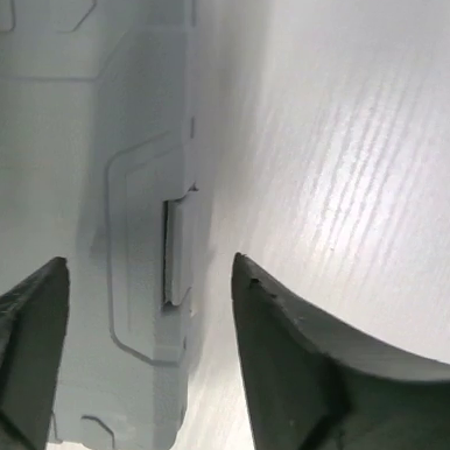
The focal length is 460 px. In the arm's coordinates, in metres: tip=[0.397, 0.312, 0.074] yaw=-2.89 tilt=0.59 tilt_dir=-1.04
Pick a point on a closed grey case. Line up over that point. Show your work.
Closed grey case: pixel (23, 153)
Going straight down, the gripper lands at: (156, 254)
Offset right in the image ≈ -0.046 m
Offset up in the image ≈ 0.034 m
Image right, in the arm's axes = (cos(yaw), sin(yaw)) = (cos(-2.89), sin(-2.89)) = (-0.969, -0.249)
Image up, in the arm's axes = (-sin(yaw), cos(yaw)) = (0.249, -0.969)
Move = offset right × image right + offset up × image up = -0.046 × (-0.969, -0.249) + 0.034 × (0.249, -0.969) = (0.053, -0.021) m
Goal = tip + move = (0.397, 0.312) + (0.053, -0.021) = (0.450, 0.291) m
Distance to move = √(0.053² + (-0.021)²) = 0.057 m
Lined up before moving (within 0.02 m)? 0.057 ≥ 0.02, so no
